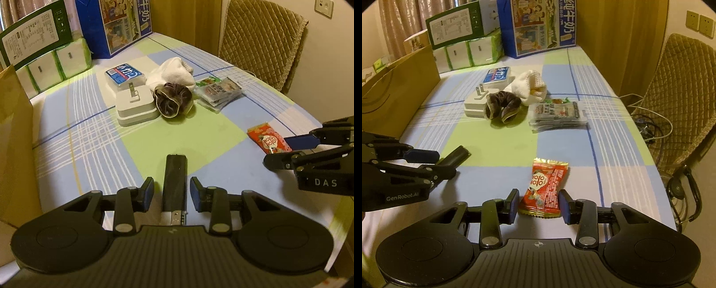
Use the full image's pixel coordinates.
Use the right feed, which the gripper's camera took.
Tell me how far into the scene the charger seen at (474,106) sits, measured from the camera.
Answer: I'd say 26.5 centimeters.
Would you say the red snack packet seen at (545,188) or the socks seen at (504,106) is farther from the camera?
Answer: The farther one is the socks.
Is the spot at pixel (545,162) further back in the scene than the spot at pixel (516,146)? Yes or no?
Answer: No
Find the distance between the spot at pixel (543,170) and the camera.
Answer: Depth: 15.9 centimeters.
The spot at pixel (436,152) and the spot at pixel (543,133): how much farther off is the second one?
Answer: 4.4 centimeters more distance.
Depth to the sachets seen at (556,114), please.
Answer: About 23.2 centimeters from the camera.
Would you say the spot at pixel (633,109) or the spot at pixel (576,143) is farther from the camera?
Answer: The spot at pixel (633,109), I'd say.
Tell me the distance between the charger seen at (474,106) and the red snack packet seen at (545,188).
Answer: About 20.2 centimeters.
